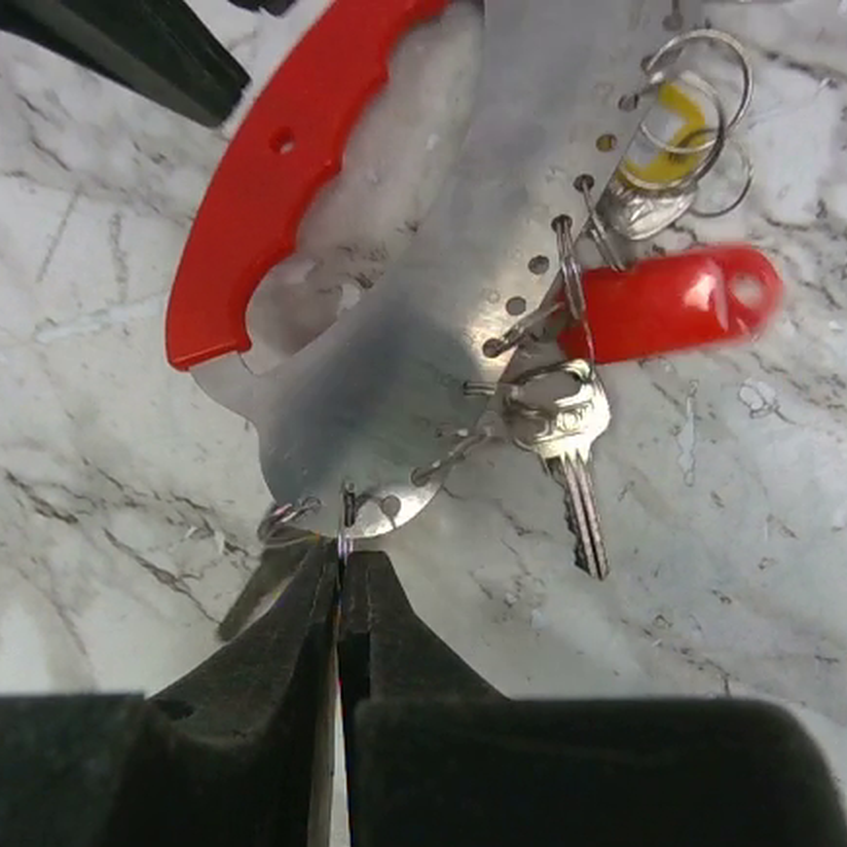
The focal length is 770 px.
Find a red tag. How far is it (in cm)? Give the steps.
Pixel: (662, 310)
Endpoints: (586, 320), (781, 282)
Apparent size = sqrt((781 - 586)^2 + (320 - 282)^2) = 199 px
Actual size ≈ 4.3 cm
Distance = focal length * actual size / apparent size = 770 * 4.3 / 199 = 16.6 cm
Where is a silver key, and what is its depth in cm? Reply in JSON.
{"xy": [583, 468], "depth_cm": 18.3}
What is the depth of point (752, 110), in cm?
16.7
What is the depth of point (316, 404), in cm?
16.8
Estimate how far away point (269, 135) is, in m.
0.18
